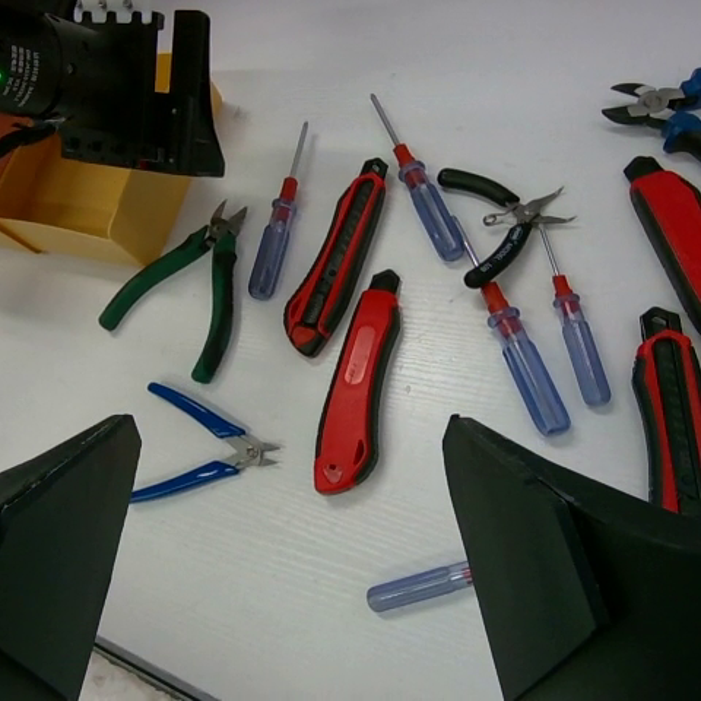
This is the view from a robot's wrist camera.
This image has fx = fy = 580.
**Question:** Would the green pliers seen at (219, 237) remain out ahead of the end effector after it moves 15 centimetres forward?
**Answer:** Yep.

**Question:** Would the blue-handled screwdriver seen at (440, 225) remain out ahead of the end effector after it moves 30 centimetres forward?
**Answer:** Nope.

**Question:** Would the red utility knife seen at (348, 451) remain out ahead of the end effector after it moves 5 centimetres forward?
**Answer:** Yep.

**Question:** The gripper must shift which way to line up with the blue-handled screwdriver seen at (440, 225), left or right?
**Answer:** Right.

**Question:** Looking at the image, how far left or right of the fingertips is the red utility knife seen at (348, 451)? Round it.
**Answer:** 4 centimetres right.

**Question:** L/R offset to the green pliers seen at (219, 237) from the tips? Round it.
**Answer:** 6 centimetres left.

